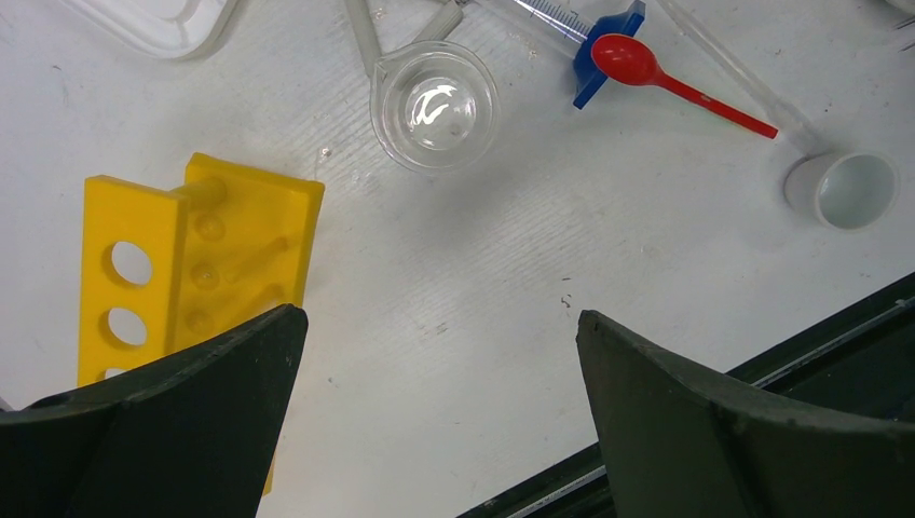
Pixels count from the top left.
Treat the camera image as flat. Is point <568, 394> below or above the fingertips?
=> In the camera image, point <568, 394> is below the fingertips.
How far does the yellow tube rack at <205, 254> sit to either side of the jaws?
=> Roughly 147 mm to the left for the yellow tube rack at <205, 254>.
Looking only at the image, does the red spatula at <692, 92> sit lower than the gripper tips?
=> No.
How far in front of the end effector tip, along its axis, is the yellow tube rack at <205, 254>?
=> Approximately 99 mm.
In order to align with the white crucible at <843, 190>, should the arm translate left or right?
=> Hmm, right.
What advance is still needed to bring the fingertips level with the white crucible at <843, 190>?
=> About 126 mm along the axis.
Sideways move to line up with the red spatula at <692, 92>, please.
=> Maybe 126 mm to the right.
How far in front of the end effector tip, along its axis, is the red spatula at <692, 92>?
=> Looks like 139 mm.
